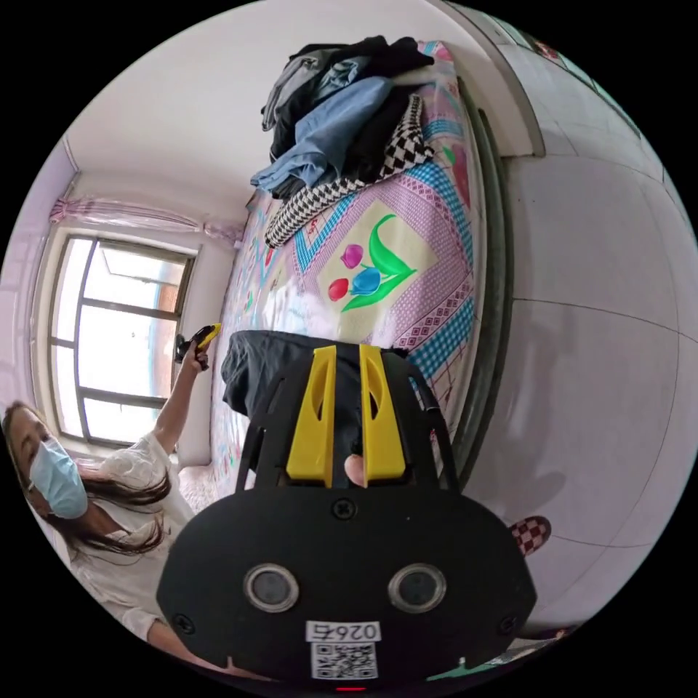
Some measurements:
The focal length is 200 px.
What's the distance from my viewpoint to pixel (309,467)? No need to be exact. approx. 6 centimeters
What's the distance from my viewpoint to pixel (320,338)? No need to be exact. approx. 29 centimeters
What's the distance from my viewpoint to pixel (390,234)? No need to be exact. approx. 22 centimeters
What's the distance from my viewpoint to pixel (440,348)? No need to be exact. approx. 19 centimeters
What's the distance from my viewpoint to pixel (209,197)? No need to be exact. approx. 118 centimeters
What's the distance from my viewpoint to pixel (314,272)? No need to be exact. approx. 33 centimeters
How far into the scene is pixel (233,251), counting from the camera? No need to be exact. approx. 147 centimeters
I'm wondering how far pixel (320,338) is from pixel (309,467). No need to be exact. approx. 24 centimeters
